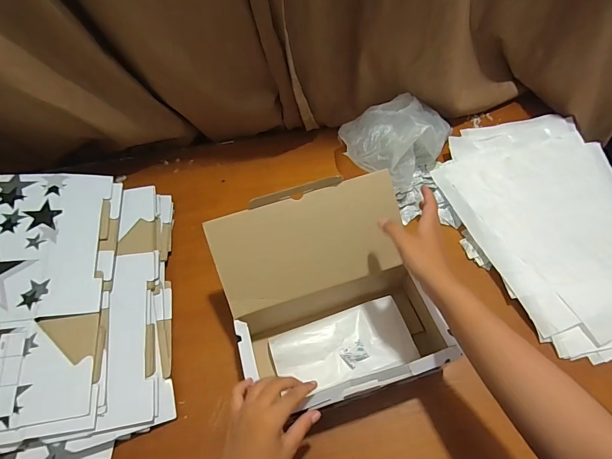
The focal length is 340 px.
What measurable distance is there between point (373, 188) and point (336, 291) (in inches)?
7.34

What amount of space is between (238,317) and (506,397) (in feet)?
1.095

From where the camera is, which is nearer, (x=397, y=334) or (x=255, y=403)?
(x=255, y=403)

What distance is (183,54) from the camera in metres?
0.609

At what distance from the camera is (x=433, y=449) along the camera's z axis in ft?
1.557

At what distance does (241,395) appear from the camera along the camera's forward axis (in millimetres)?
405

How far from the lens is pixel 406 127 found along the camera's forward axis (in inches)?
24.34

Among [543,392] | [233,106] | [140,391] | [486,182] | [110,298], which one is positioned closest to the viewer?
[543,392]

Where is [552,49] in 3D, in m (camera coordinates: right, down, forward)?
(0.458, -0.335, 0.640)

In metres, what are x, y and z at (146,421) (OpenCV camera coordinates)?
(-0.233, 0.281, 0.502)

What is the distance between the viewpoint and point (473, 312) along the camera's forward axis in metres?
0.362

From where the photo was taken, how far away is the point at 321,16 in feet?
1.853

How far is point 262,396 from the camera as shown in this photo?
390mm

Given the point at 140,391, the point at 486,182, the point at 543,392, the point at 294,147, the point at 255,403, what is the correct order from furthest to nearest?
the point at 294,147, the point at 486,182, the point at 140,391, the point at 255,403, the point at 543,392

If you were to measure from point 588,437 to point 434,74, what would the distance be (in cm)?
58.4

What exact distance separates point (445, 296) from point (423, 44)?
0.442 metres

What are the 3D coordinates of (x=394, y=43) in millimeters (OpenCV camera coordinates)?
(153, -321, 596)

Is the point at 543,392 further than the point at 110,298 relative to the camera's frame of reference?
No

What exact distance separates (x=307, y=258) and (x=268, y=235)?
0.215 feet

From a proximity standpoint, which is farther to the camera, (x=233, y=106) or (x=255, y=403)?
(x=233, y=106)

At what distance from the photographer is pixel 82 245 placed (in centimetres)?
57.9

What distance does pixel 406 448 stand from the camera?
47.6cm

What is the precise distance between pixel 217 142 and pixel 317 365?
554 millimetres
